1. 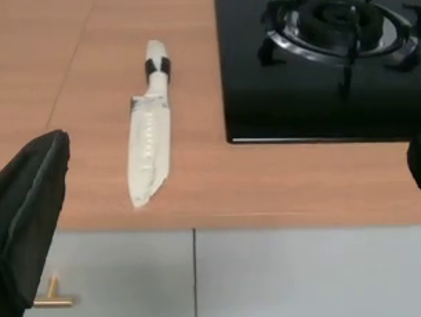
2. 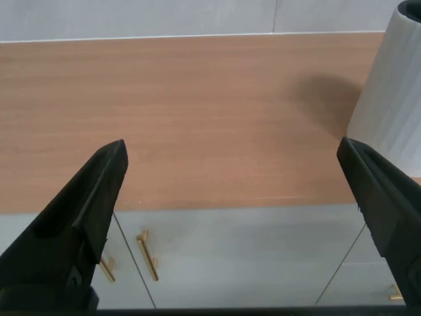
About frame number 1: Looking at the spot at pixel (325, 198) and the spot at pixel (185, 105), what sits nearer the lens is the spot at pixel (325, 198).
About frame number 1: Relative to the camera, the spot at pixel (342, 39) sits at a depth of 24.5 inches.
